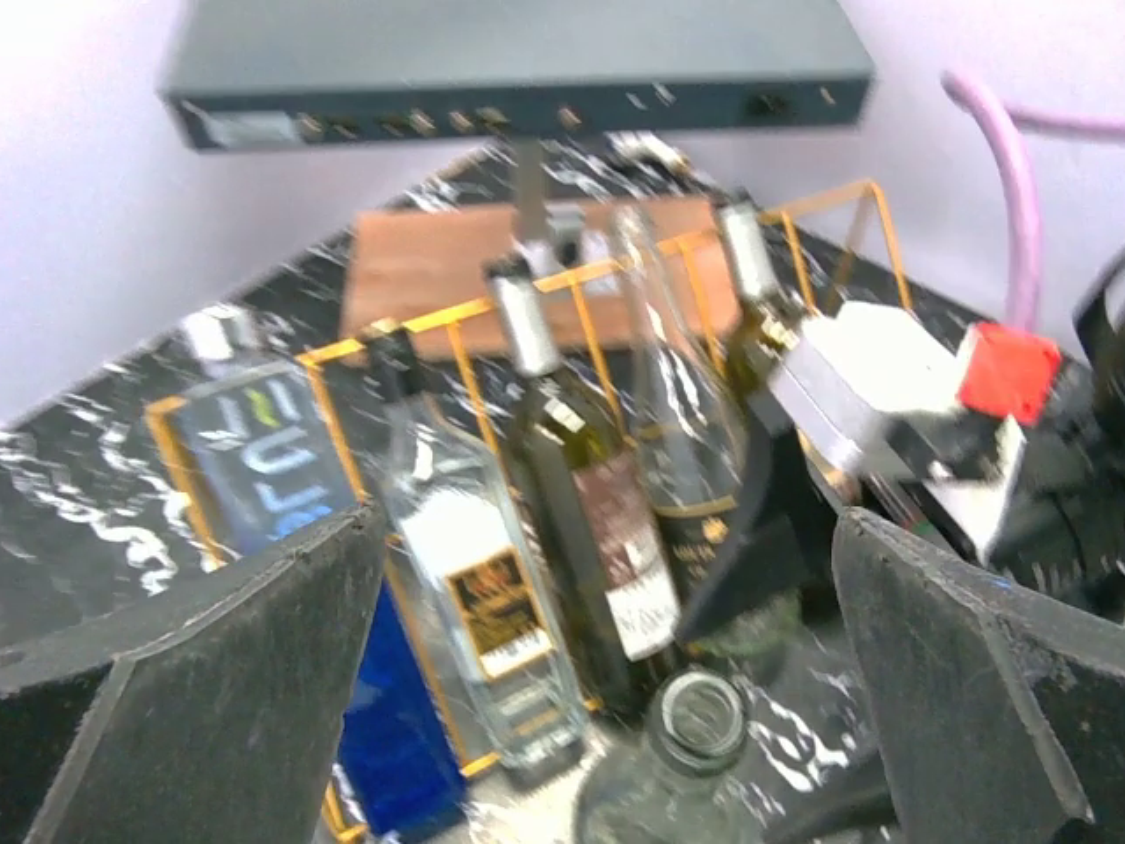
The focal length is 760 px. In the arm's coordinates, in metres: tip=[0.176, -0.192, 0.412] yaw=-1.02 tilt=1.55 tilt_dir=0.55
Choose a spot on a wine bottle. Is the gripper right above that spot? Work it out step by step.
Wine bottle: at (572, 461)
Where the gripper would land: below the image
Error right in the image ≈ -0.011 m
Error up in the image ≈ 0.190 m
Image right, in the arm's axes = (cos(yaw), sin(yaw)) = (cos(-1.02), sin(-1.02)) = (0.523, -0.852)
Image up, in the arm's axes = (-sin(yaw), cos(yaw)) = (0.852, 0.523)
Move = error right × image right + error up × image up = -0.011 × (0.523, -0.852) + 0.190 × (0.852, 0.523) = (0.156, 0.109) m
Goal = tip + move = (0.176, -0.192) + (0.156, 0.109) = (0.332, -0.083) m
Distance to move = √(0.156² + 0.109²) = 0.190 m
Lined up (within 0.02 m)? 0.190 ≥ 0.02, so no
